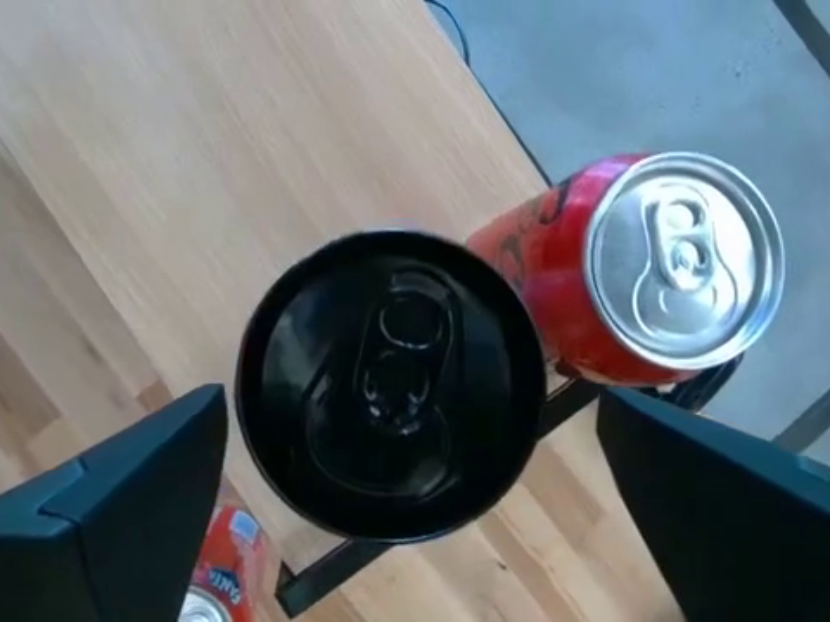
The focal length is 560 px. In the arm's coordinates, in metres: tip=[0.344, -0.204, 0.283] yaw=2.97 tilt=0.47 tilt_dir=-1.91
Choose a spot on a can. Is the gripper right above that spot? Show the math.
Can: at (637, 256)
Spot straight below the gripper: (427, 406)
Offset right in the picture ≈ 0.055 m
Offset up in the picture ≈ 0.035 m
Picture right, in the arm's axes = (cos(yaw), sin(yaw)) = (cos(2.97), sin(2.97)) = (-0.985, 0.171)
Picture up, in the arm's axes = (-sin(yaw), cos(yaw)) = (-0.171, -0.985)
Move = offset right × picture right + offset up × picture up = 0.055 × (-0.985, 0.171) + 0.035 × (-0.171, -0.985) = (-0.060, -0.025) m
Goal = tip + move = (0.344, -0.204) + (-0.060, -0.025) = (0.284, -0.229) m
Length of the move = √((-0.060)² + (-0.025)²) = 0.065 m
Lined up (within 0.02 m)? 0.065 ≥ 0.02, so no
